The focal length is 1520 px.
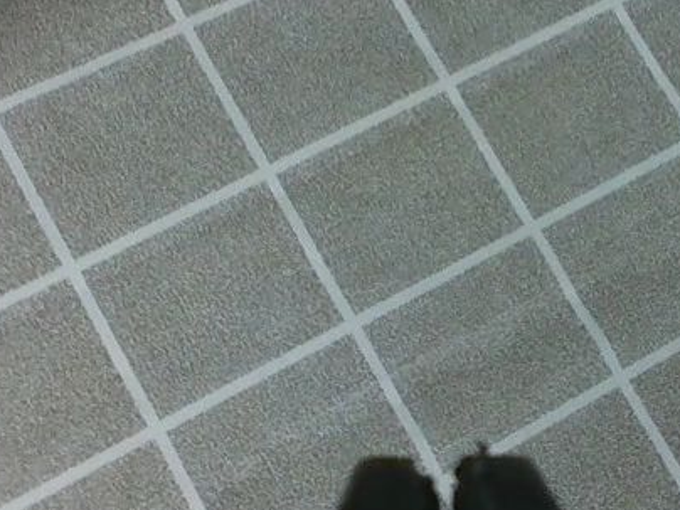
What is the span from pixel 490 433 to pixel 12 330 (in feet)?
0.339

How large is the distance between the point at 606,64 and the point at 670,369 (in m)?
0.073

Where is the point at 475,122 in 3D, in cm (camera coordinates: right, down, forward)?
(3.1, -3.1, 34.7)

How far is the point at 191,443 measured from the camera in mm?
320

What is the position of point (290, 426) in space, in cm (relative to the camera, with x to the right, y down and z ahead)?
(-1.0, 3.6, 32.3)

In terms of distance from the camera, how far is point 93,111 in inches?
13.18

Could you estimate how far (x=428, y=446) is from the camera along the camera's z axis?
1.071 feet

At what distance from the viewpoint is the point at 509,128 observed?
348 mm

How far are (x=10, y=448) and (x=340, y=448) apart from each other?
67 millimetres

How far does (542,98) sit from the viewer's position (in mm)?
351

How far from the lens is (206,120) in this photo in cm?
33.8

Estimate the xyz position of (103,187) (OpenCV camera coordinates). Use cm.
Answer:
(-5.1, -1.5, 33.1)

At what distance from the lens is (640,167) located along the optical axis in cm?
35.0

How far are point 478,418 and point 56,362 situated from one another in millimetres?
90

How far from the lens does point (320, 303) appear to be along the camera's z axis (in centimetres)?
33.1

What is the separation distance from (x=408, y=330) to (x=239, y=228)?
0.141ft

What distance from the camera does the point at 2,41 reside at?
0.336 metres
